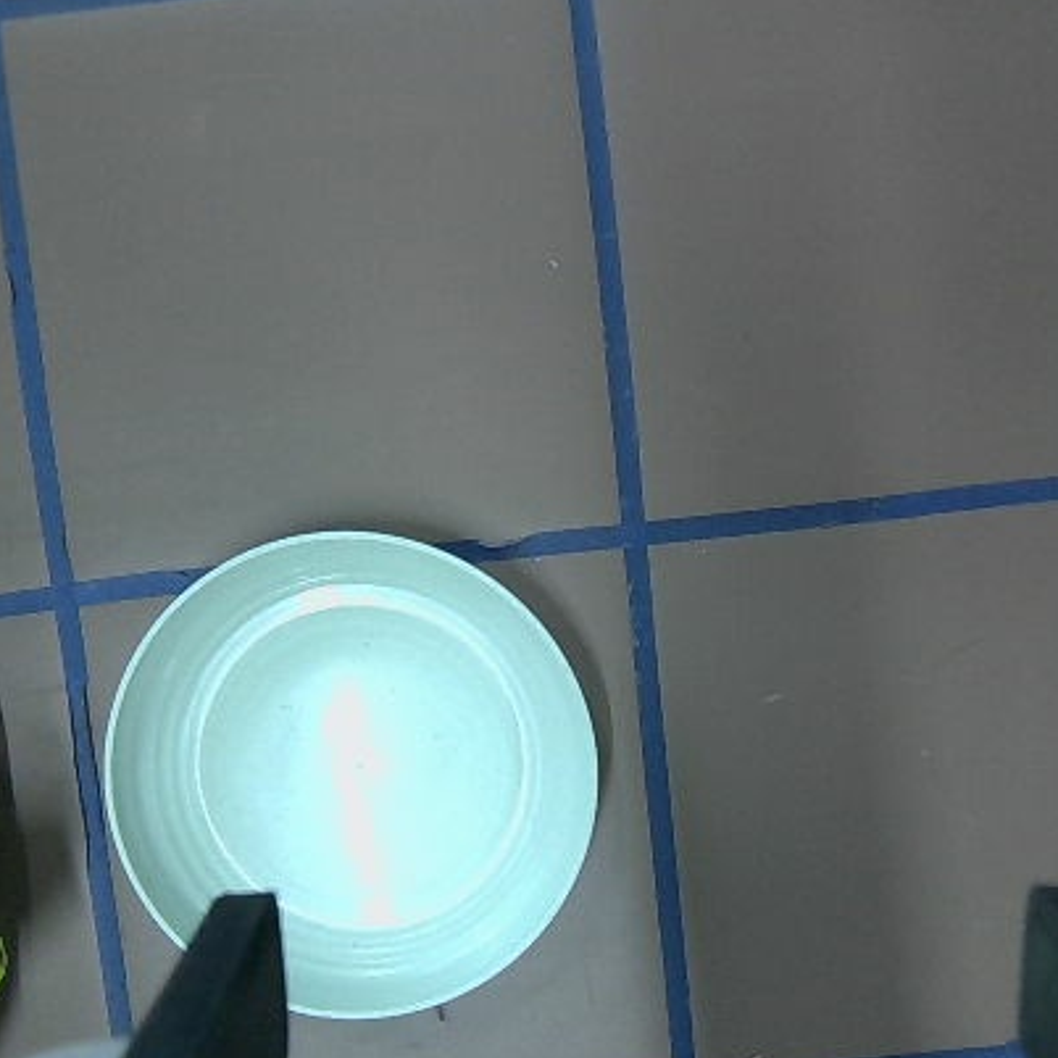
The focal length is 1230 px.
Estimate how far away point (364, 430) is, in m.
0.502
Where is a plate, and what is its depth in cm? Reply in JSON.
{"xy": [351, 732], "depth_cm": 50.9}
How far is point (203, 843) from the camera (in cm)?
51.0
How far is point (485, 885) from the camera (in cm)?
51.2
